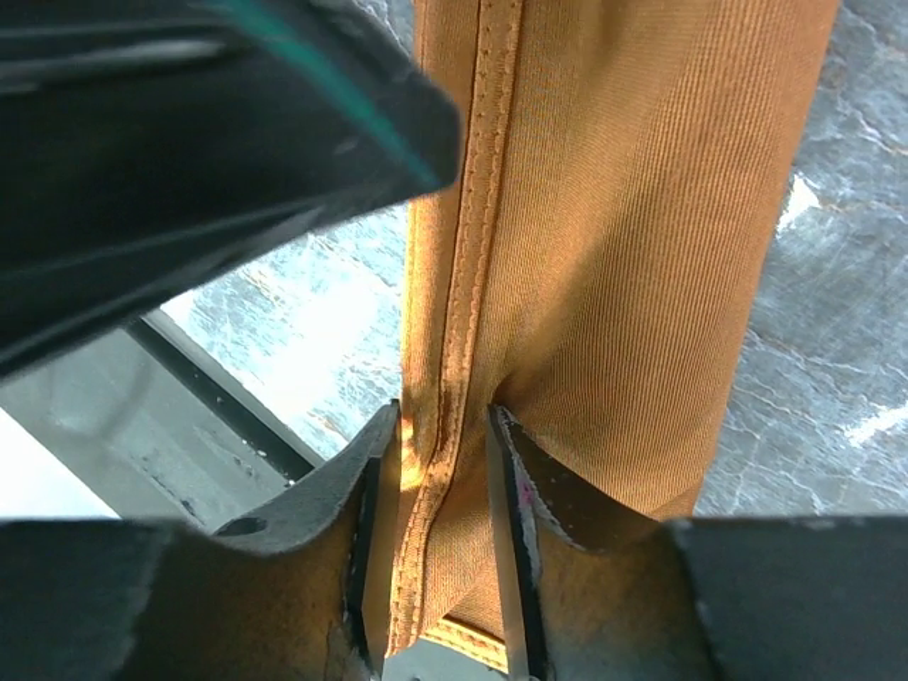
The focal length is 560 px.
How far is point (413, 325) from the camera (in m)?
0.14
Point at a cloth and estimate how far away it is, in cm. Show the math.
Pixel: (585, 268)
Edges: (404, 323), (743, 337)
Size in the image = sqrt((743 - 404)**2 + (337 - 323)**2) = 339 px
True size ~ 7.7 cm
Depth = focal length * true size / size in the image = 560 * 7.7 / 339 = 12.7 cm
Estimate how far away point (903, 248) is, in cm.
10.2
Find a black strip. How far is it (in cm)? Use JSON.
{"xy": [285, 460], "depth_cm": 20.9}
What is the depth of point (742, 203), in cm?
10.5
